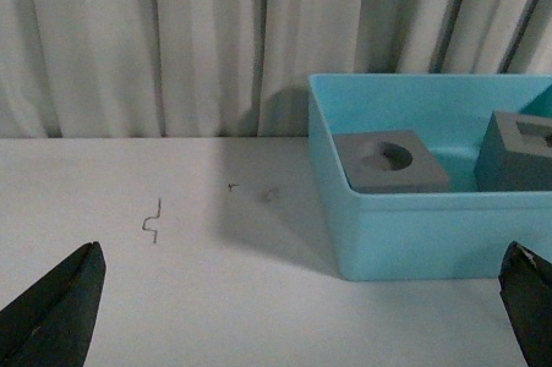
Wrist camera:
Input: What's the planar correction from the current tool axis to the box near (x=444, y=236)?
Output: Right: 15.4 centimeters and down: 19.8 centimeters
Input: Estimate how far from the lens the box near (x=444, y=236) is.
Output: Around 40.3 centimeters
